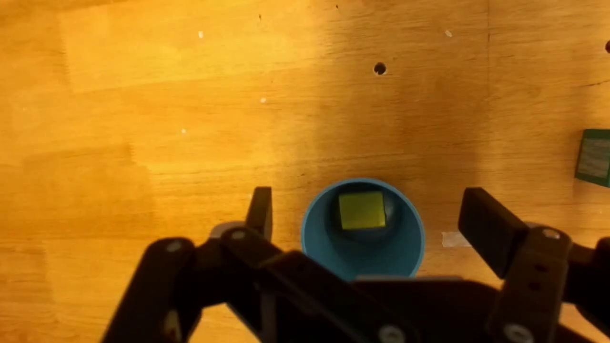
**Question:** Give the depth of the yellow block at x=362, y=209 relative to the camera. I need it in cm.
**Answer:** 26.5 cm

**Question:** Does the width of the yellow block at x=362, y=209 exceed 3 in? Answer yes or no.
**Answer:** No

